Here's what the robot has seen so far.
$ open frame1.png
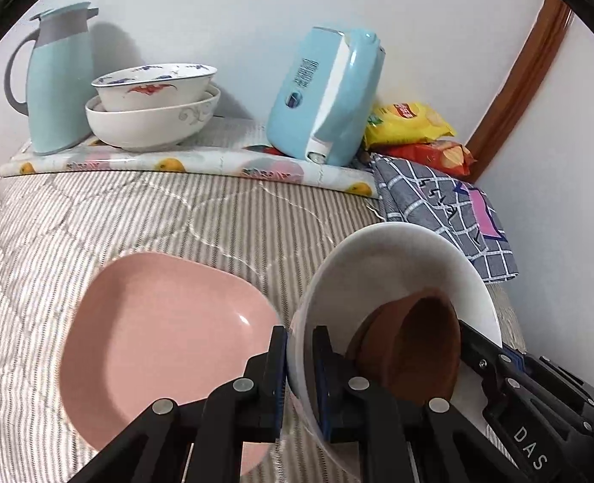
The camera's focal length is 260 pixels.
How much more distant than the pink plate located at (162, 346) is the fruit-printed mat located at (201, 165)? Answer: 0.131 m
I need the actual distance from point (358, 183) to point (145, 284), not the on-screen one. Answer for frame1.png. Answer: 0.282 m
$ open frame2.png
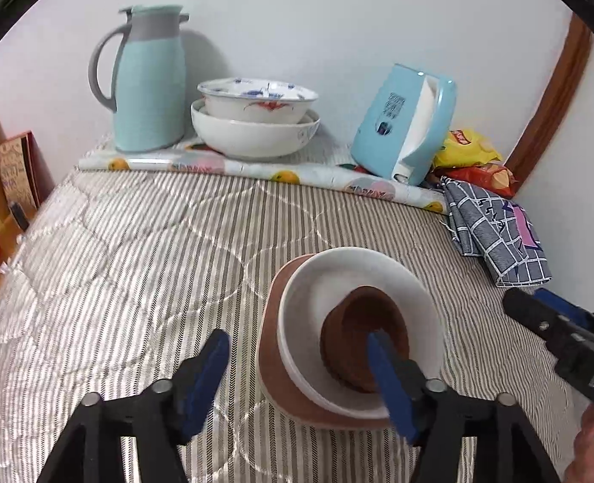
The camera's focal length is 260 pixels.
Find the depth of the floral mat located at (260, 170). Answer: 0.342 m
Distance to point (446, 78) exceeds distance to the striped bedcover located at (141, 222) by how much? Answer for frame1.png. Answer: 0.171 m
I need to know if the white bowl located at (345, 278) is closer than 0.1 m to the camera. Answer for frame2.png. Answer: no
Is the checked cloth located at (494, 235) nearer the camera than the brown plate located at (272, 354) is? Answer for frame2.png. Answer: no
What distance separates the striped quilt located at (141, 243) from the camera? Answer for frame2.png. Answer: 0.249 m
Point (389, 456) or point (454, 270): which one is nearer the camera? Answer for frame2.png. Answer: point (389, 456)
